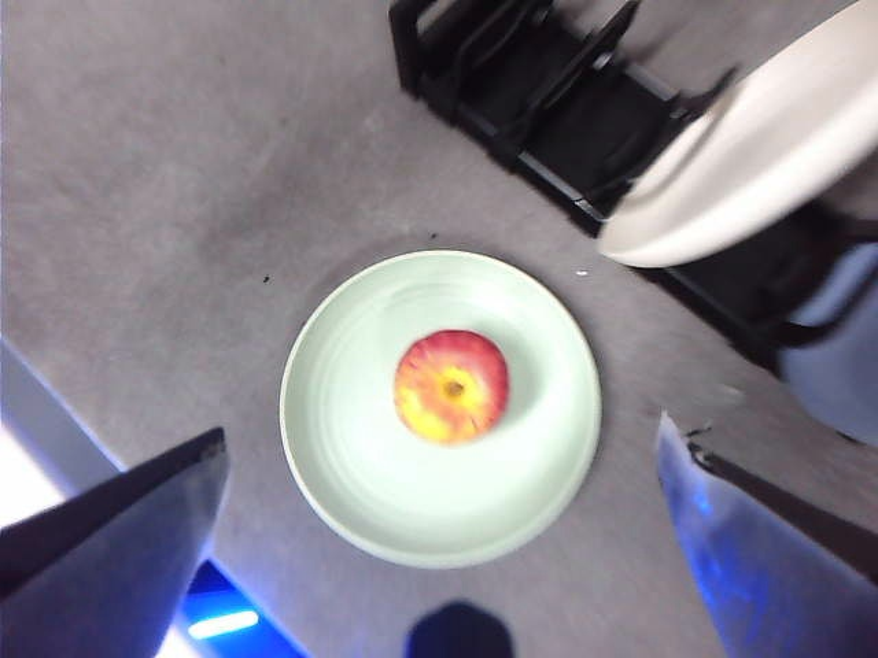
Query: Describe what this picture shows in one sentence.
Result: A red and yellow apple sits on a pale green plate on a grey surface, with a black rack holding dishes at the top right and gripper fingers at the lower edges.
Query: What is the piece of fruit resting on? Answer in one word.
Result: Plate
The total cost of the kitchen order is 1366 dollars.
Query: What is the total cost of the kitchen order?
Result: 1366 dollars
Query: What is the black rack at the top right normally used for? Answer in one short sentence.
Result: It is used to hold dishes upright.
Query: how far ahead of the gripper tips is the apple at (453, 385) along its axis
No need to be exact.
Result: 198 millimetres along the approach axis.
